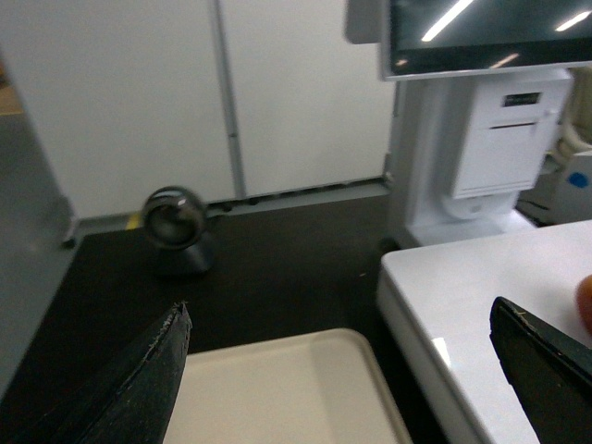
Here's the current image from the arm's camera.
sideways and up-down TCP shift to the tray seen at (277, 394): left: 3.7 cm / down: 28.7 cm
